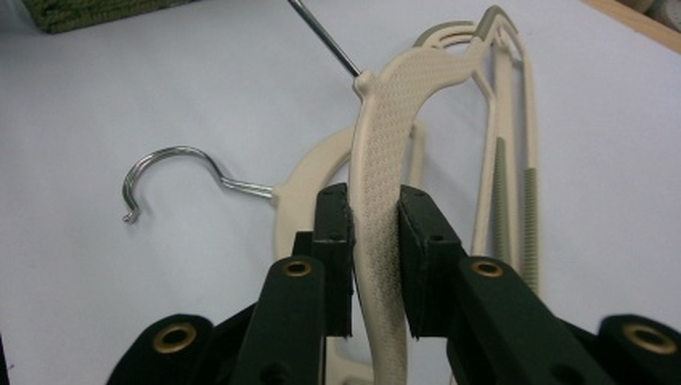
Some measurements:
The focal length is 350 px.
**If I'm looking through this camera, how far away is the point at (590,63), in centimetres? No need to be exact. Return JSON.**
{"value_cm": 28}

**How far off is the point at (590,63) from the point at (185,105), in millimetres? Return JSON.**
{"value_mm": 314}

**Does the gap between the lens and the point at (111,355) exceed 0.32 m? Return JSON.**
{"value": false}

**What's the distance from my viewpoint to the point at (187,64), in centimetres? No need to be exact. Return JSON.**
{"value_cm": 24}

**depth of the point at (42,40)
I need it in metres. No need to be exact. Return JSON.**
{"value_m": 0.25}

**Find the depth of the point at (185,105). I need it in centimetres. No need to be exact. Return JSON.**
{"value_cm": 22}

